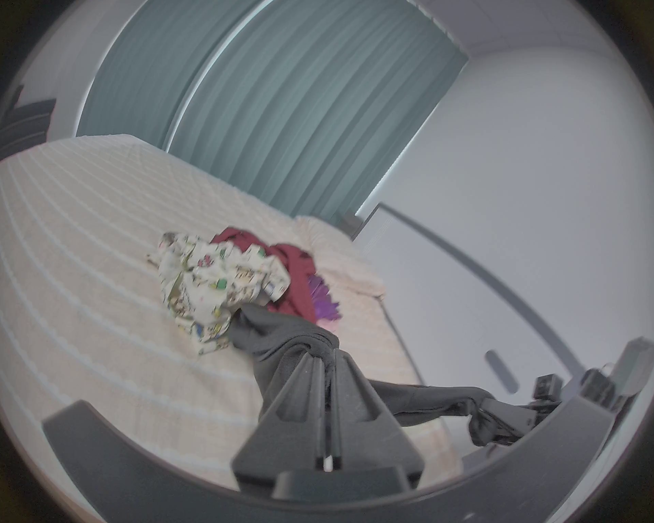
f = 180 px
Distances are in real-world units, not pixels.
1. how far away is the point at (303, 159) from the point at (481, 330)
156 cm
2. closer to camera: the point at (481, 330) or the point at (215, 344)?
the point at (215, 344)
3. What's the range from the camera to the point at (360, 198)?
161 cm
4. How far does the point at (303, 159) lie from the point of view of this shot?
133 cm
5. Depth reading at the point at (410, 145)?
132 cm
